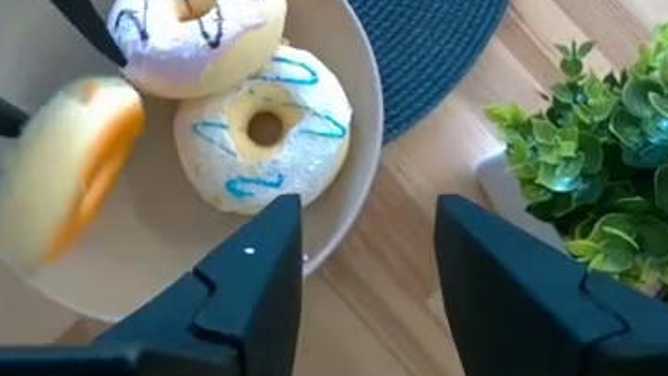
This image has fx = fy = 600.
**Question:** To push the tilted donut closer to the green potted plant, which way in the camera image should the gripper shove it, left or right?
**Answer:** Right

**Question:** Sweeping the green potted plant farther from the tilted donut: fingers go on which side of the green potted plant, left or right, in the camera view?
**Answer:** Left

